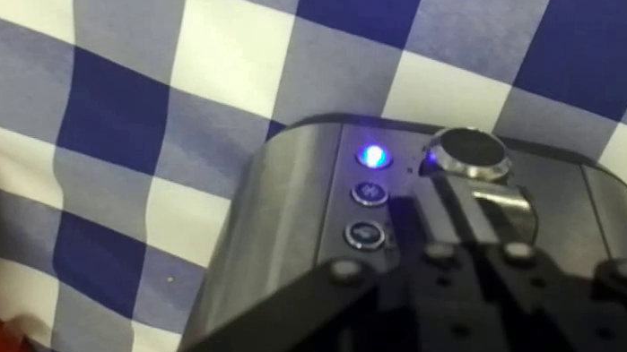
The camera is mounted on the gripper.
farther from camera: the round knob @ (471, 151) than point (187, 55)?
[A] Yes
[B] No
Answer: B
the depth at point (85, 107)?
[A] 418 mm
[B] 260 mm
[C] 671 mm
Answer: B
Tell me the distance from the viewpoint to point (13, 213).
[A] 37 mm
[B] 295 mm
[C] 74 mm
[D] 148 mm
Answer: B
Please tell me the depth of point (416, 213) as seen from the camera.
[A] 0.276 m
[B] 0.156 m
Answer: B
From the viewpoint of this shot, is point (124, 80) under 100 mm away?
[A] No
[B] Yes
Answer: A
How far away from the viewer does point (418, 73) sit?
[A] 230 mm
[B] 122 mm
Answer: A
